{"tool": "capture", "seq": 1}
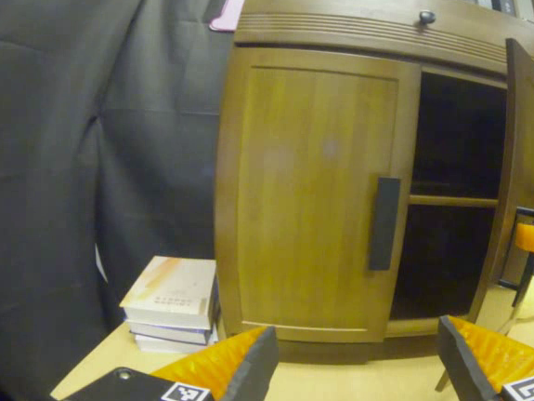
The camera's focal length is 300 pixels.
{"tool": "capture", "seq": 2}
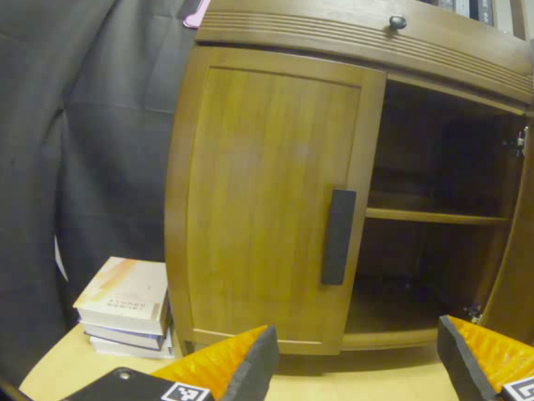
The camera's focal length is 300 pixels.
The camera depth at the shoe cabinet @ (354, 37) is 360 millimeters.
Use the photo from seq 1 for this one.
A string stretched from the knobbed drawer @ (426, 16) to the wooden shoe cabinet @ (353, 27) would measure 120 millimeters.
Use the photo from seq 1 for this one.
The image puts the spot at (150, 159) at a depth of 983 millimeters.
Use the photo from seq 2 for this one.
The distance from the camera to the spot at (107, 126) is 896 millimeters.
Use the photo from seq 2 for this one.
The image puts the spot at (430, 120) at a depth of 722 millimeters.
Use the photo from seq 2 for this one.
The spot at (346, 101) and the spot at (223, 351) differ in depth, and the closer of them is the spot at (223, 351).
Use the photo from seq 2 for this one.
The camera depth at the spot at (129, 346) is 478 millimeters.
